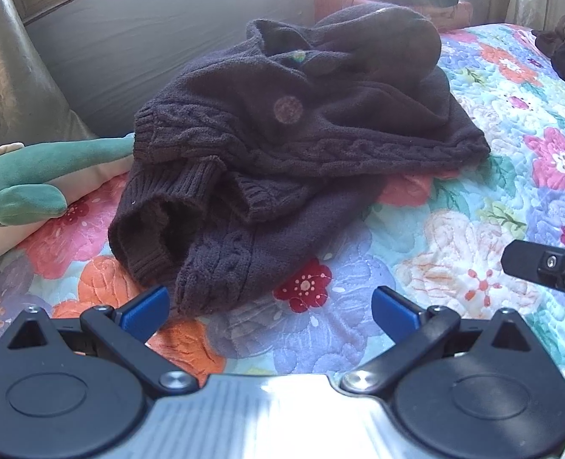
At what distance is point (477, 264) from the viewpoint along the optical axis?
9.97 inches

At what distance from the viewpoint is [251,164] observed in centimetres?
27.4

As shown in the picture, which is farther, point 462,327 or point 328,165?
point 328,165

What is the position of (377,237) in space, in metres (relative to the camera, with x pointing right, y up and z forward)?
(0.089, -0.008, 0.287)

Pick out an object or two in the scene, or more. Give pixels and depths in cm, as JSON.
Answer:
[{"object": "green plush toy", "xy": [21, 194], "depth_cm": 21.8}, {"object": "large round button", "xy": [287, 110], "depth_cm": 28.7}, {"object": "sweater", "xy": [288, 143], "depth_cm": 29.0}, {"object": "quilt", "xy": [454, 249], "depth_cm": 26.8}]

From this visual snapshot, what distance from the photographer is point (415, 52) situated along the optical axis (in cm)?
31.2

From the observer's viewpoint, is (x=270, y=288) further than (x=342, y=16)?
No

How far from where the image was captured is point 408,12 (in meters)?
0.287

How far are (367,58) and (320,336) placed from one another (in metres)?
0.301

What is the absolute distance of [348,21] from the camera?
302mm

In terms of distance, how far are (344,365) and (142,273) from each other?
0.176 m

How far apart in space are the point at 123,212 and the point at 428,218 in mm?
284

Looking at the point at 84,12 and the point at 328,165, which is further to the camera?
the point at 84,12

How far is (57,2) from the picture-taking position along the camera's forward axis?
0.399 m

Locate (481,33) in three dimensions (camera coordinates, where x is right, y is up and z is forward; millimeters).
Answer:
(529, 498, 583)

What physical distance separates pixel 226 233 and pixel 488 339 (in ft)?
0.684

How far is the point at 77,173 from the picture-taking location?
10.79 inches

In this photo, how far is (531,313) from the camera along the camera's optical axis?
0.713ft
